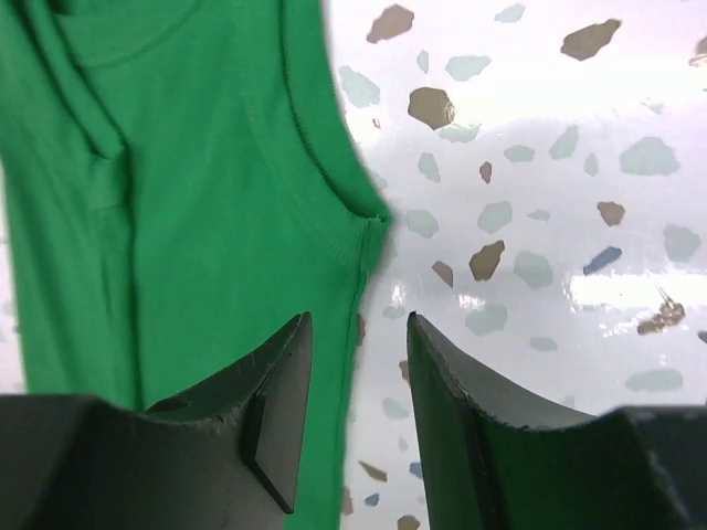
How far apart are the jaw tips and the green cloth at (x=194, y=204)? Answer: 13.0 cm
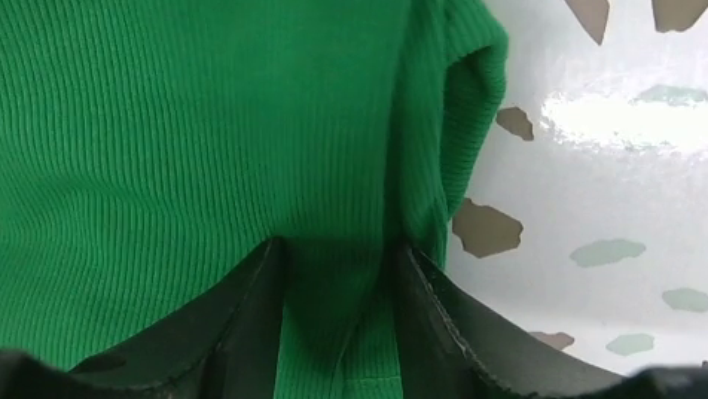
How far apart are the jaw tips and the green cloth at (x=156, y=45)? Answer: 6.7 cm
